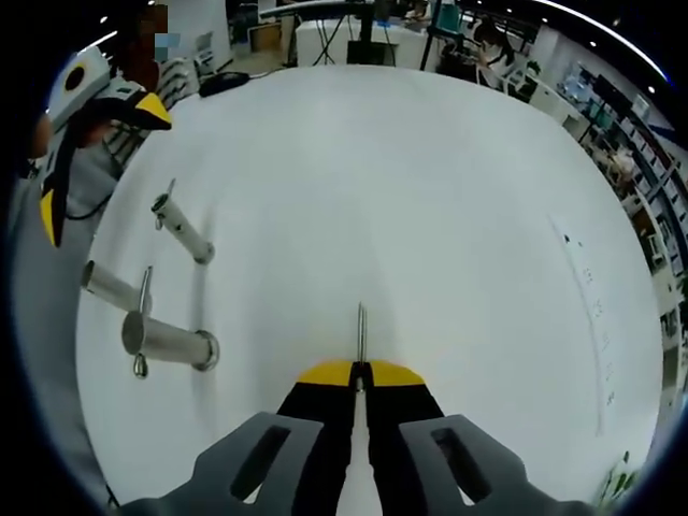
Estimate the distance from the camera to the cotter at pixel (362, 326).
[a] 28 centimetres
[b] 3 centimetres
[c] 13 centimetres
[d] 6 centimetres
c
which is nearer, the spot at pixel (471, 383) or the spot at pixel (427, 252)
[a] the spot at pixel (471, 383)
[b] the spot at pixel (427, 252)
a
Which sits further from the lens, the spot at pixel (382, 289) or the spot at pixel (514, 157)?
[a] the spot at pixel (382, 289)
[b] the spot at pixel (514, 157)
b
Does the spot at pixel (350, 228) appear closer to the camera than the spot at pixel (387, 356) in this picture?
[a] No
[b] Yes
a
How far away does the spot at pixel (227, 366) sit from the point where this was shot?
[a] 11 centimetres
[b] 22 centimetres
a
What's the straight distance from the cotter at pixel (362, 326) over to the spot at pixel (387, 356)?
2 centimetres
